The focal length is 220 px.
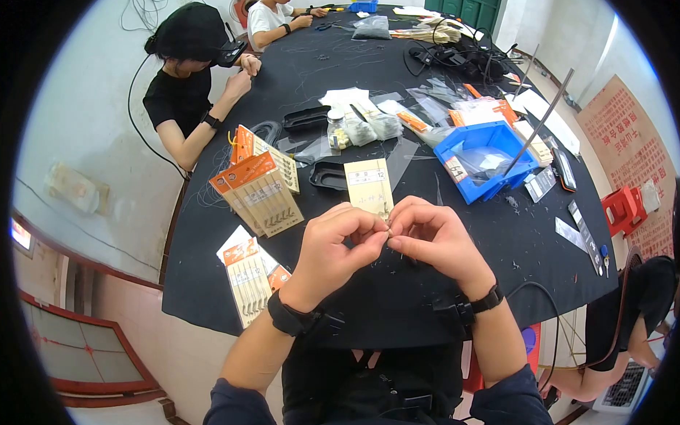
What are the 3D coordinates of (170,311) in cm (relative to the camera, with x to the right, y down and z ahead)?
(-34.1, 18.8, 31.4)

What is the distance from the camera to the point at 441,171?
1.281 ft

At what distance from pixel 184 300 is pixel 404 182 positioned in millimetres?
467

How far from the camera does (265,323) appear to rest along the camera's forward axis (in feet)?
0.80

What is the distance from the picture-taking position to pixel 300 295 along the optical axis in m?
0.23

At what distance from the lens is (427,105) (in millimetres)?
473

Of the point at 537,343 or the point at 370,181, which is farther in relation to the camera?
the point at 537,343

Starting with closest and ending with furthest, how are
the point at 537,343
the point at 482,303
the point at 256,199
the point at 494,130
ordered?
1. the point at 482,303
2. the point at 256,199
3. the point at 494,130
4. the point at 537,343

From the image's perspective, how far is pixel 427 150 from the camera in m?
0.41

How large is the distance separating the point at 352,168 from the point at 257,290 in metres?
0.25

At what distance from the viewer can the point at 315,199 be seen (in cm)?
38.9

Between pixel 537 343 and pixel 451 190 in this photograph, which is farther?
pixel 537 343

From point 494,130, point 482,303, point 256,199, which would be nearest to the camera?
point 482,303

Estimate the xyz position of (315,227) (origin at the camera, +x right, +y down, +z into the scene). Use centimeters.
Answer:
(-2.4, 1.5, 22.3)

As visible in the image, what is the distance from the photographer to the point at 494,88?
522 mm

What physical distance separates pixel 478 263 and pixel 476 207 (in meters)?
0.17

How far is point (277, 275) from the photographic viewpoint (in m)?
0.34

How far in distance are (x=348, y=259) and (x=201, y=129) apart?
1.640 ft

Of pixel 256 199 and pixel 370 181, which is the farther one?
pixel 370 181

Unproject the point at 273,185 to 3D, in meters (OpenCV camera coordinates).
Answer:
(-0.096, -0.039, 0.312)

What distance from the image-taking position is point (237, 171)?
272 millimetres

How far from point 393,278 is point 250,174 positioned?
0.829 feet

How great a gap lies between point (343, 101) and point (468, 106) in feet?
1.06
